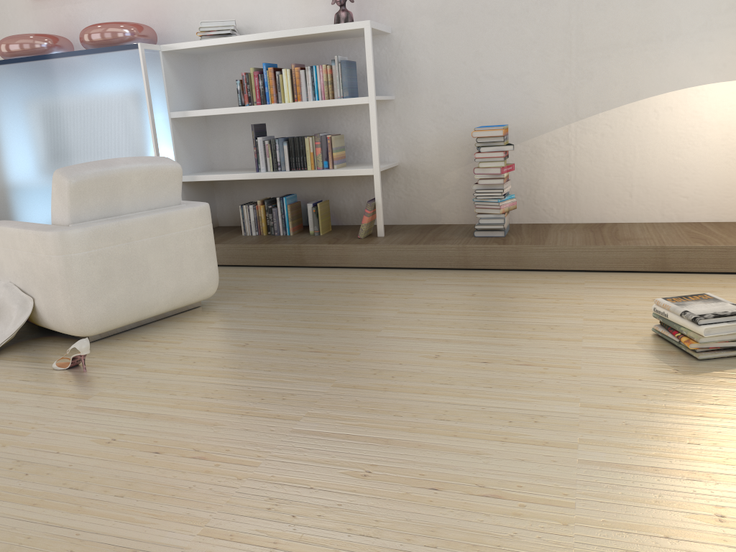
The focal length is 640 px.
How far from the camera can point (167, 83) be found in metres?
4.63

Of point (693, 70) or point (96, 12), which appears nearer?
point (693, 70)

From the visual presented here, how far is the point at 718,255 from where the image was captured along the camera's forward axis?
3497 mm

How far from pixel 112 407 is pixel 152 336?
0.81m

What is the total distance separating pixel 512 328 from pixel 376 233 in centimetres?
177

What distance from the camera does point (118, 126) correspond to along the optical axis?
4570 millimetres

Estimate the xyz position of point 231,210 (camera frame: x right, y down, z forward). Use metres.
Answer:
(-1.12, -0.54, 5.23)

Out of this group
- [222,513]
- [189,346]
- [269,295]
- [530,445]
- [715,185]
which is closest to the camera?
[222,513]

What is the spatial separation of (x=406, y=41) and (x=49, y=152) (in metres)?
2.79

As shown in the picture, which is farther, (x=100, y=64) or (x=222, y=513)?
(x=100, y=64)

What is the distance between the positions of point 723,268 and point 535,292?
3.50 feet

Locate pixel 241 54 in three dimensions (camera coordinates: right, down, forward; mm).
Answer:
(-959, -1686, 4845)

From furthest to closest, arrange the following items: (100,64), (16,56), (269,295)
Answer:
(16,56) > (100,64) > (269,295)

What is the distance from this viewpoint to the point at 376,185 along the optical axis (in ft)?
14.1

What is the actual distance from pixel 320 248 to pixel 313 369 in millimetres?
1759

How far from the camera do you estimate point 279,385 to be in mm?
2463

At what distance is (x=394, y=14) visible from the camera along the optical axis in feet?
14.5

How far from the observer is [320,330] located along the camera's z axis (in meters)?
3.06

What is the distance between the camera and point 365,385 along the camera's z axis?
241 cm

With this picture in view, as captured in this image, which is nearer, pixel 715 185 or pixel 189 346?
pixel 189 346

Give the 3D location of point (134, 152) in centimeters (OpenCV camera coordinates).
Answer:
(-168, -89, 458)

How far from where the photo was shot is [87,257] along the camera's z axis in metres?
2.94

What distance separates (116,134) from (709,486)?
14.1 ft
